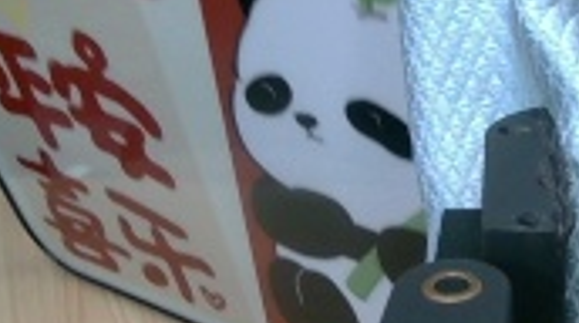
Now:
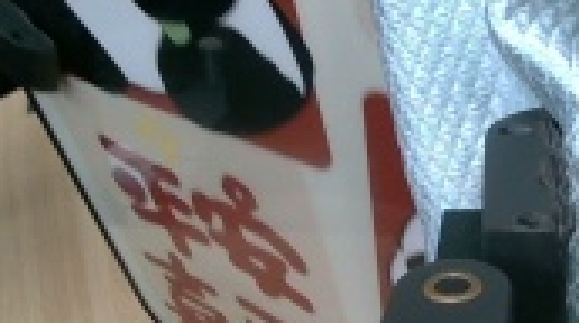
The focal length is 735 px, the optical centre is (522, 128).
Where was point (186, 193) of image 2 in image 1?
[43, 66]
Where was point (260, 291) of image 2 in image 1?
[125, 174]
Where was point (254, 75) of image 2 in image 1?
out of view
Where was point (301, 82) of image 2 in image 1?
out of view
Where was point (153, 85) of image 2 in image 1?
out of view
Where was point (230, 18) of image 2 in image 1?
out of view
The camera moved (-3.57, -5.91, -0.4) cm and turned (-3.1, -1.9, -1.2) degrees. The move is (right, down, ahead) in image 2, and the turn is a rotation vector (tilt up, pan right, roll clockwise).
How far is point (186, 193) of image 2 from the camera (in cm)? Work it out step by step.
In image 1: (43, 66)
Lens distortion: small
Corrected for the turn = (43, 66) rotated by (3.1, 1.9, 1.2) degrees = (76, 18)
Disparity in y = 18 - 193 = -175 px
Pixels from centre = 18 - 128 = -110 px
Depth = (focal length * move down - pixels from centre * move ahead) / disparity = (735 * (-5.91) - (-110) * (-0.4)) / (-175) = (-4343.85 - 44) / (-175) = -4387.85 / (-175) = 25.1 cm
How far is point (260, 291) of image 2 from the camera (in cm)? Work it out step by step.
In image 1: (125, 174)
Lens distortion: small
Corrected for the turn = (125, 174) rotated by (3.1, 1.9, 1.2) degrees = (156, 126)
Disparity in y = 126 - 291 = -165 px
Pixels from centre = 126 - 128 = -2 px
Depth = (focal length * move down - pixels from centre * move ahead) / disparity = (735 * (-5.91) - (-2) * (-0.4)) / (-165) = (-4343.85 - 0.8) / (-165) = -4344.65 / (-165) = 26.3 cm
